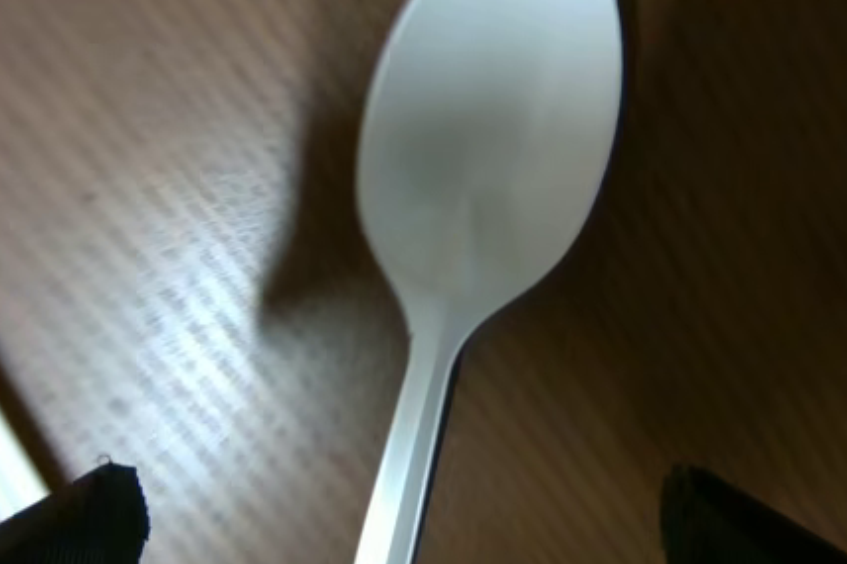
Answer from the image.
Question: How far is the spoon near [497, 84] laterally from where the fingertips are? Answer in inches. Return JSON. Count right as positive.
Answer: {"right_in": 0.7}

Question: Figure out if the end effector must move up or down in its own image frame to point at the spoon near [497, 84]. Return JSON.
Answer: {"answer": "up"}

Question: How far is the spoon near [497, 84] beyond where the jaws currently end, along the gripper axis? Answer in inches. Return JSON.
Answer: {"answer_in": 1.4}

